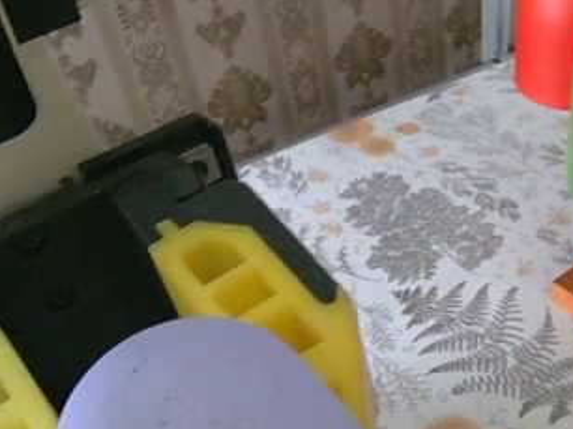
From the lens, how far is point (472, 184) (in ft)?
2.01

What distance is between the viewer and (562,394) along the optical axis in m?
0.43

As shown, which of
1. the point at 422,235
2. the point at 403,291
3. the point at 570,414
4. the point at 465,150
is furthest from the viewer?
the point at 465,150

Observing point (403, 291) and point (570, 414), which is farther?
point (403, 291)

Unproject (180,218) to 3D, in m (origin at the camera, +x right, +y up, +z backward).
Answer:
(-0.021, -0.001, -0.158)

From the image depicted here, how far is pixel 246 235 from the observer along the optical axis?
0.503 feet

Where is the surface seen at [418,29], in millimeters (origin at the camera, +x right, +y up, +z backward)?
(145, 200, -808)

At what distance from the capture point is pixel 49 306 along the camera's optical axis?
0.554 feet

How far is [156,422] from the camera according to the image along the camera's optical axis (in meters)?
0.11

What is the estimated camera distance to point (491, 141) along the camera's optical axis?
2.161 feet

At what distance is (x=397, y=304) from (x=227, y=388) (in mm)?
418

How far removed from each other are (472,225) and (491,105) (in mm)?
184

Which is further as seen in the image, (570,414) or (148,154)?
(570,414)

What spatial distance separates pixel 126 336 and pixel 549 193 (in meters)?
0.48

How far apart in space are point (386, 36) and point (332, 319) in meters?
0.70

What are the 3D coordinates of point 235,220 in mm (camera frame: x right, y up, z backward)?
(-10, -1, -156)

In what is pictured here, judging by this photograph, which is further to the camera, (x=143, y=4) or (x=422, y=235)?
(x=143, y=4)

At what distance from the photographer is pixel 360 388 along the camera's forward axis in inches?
5.15

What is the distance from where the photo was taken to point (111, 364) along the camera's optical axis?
11.7cm

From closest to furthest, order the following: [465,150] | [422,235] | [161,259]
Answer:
[161,259] < [422,235] < [465,150]

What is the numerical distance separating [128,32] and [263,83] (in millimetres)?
141

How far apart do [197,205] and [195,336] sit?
0.05 m

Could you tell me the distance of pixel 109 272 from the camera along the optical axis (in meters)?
0.17
